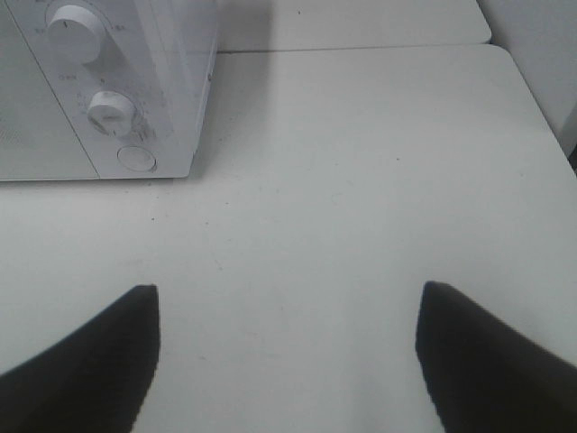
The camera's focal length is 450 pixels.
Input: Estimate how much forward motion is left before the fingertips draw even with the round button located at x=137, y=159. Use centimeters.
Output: 33.0
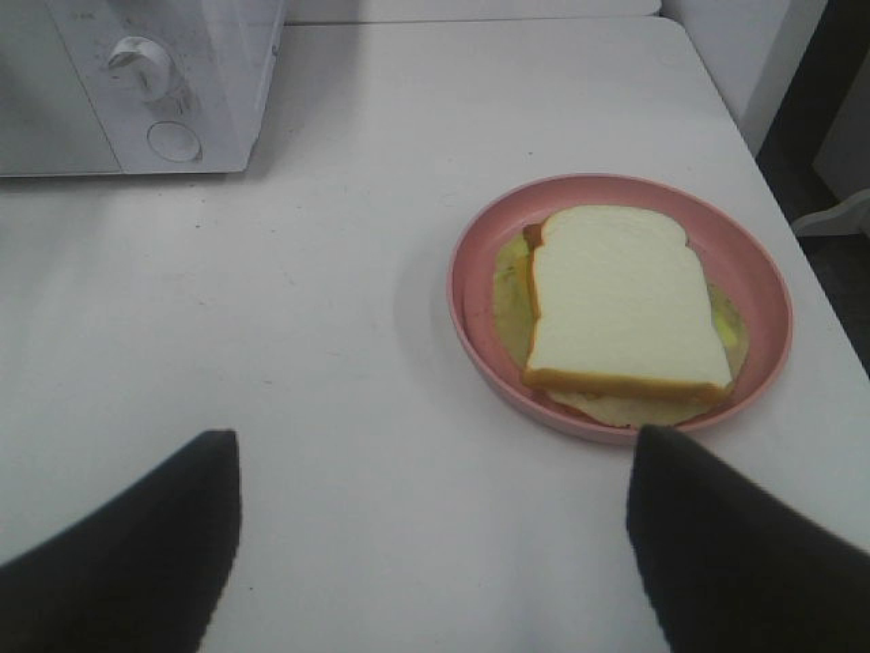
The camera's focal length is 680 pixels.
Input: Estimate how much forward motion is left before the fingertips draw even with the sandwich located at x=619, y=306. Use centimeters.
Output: 25.4
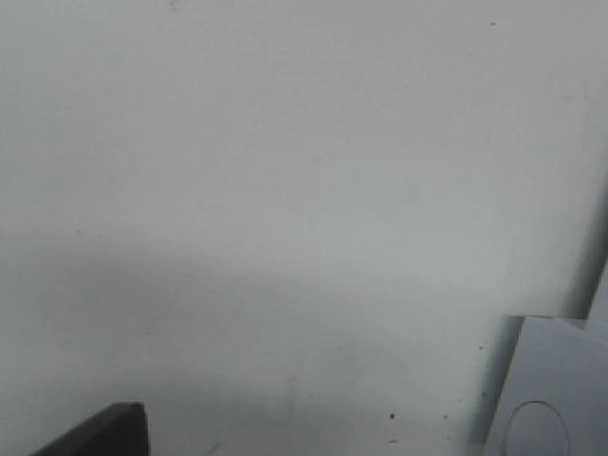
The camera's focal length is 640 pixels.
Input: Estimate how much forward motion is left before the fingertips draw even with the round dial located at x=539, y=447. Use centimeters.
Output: 11.4
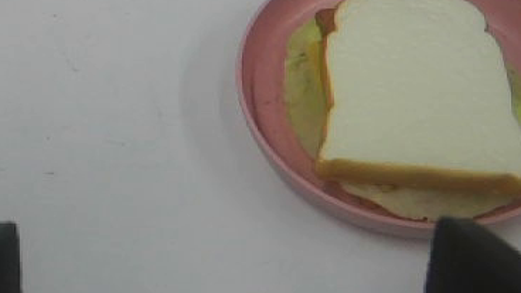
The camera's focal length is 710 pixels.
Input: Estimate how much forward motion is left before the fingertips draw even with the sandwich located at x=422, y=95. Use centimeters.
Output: 25.3
